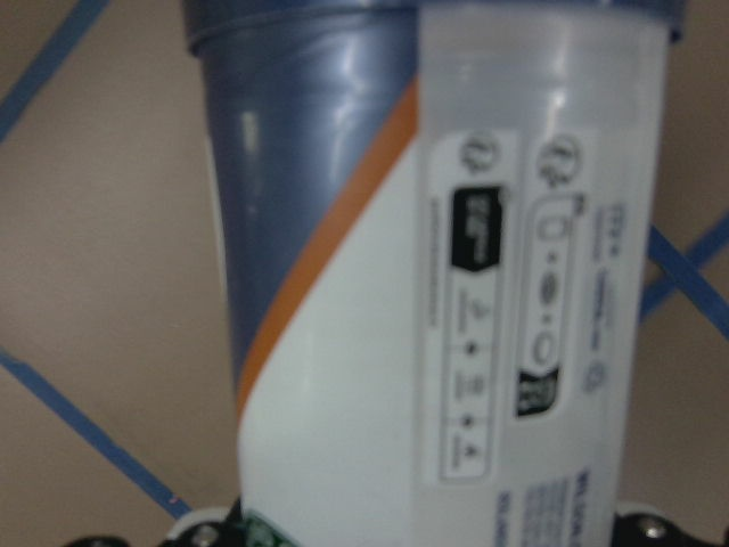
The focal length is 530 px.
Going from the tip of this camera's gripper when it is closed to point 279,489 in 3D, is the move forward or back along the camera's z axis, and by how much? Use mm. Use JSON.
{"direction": "back", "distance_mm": 54}

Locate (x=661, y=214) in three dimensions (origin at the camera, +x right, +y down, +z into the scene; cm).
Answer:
(12.0, -2.5, 21.5)

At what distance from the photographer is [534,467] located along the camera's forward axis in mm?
104

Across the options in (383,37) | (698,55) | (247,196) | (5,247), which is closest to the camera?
(383,37)

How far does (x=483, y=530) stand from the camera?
10.0 centimetres

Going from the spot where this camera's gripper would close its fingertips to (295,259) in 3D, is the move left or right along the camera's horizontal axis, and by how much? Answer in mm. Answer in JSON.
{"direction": "left", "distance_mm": 26}

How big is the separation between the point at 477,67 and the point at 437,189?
0.072 feet

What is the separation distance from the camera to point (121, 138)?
0.724 ft

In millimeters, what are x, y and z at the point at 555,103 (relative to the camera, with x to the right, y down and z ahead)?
(34, -31, 95)

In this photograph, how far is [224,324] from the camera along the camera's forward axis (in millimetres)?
233

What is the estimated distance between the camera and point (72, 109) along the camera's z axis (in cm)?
22.0

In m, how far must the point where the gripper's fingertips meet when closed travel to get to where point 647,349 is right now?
0.128

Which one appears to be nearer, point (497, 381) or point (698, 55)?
point (497, 381)

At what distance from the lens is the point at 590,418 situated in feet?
0.364

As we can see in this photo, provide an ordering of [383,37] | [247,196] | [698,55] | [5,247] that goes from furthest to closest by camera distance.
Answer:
[5,247]
[698,55]
[247,196]
[383,37]

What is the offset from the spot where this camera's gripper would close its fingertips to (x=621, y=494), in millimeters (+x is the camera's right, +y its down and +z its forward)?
(103, 41, 78)

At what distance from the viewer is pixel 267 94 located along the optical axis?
0.338 feet

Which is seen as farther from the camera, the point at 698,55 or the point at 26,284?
the point at 26,284

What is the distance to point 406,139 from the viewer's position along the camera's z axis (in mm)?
93

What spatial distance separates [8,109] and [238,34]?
0.168 m

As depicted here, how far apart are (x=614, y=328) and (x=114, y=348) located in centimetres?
20.9

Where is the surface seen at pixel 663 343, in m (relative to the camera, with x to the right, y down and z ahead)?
(0.126, 0.029, 0.224)

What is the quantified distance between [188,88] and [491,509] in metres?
0.193

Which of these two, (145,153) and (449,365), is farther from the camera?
(145,153)

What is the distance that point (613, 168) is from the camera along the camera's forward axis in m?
0.106

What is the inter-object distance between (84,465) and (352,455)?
207 millimetres

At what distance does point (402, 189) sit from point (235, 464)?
19.6 centimetres
